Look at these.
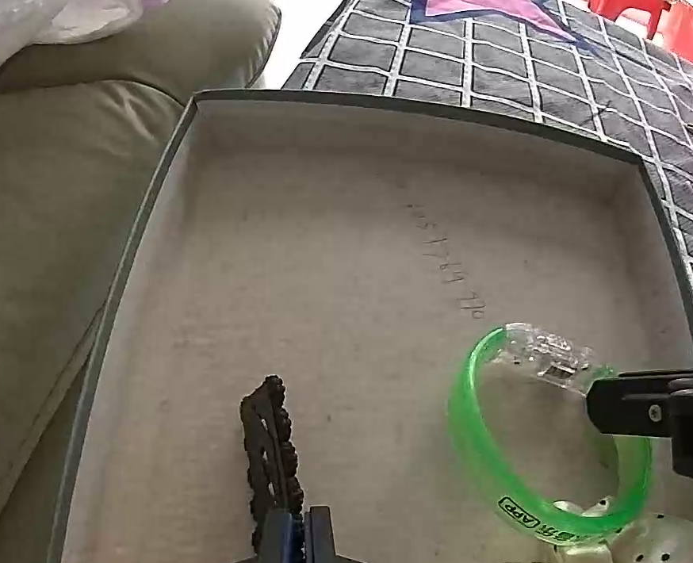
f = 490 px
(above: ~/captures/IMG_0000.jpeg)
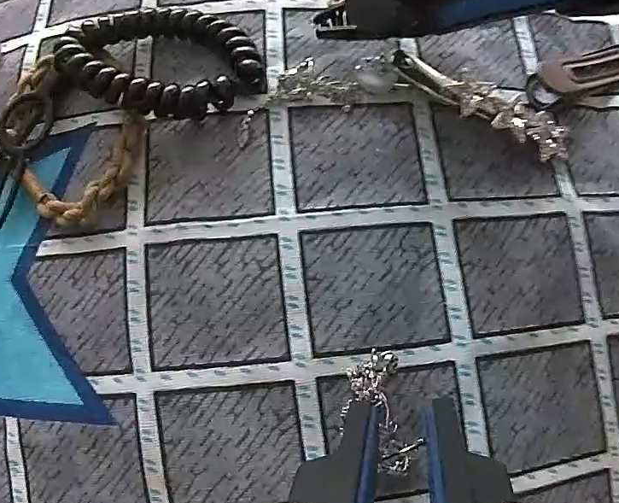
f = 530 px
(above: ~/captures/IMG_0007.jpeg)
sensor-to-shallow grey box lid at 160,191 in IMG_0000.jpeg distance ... 17.9 centimeters
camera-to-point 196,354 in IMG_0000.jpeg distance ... 16.4 centimeters
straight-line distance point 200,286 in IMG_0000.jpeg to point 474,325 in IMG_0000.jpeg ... 10.4 centimeters
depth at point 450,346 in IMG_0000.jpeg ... 17.3 centimeters
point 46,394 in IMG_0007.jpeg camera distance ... 13.0 centimeters
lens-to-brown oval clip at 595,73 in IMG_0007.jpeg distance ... 15.9 centimeters
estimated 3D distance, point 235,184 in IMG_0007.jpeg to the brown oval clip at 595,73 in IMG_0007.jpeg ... 12.9 centimeters
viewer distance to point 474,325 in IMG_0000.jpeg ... 17.9 centimeters
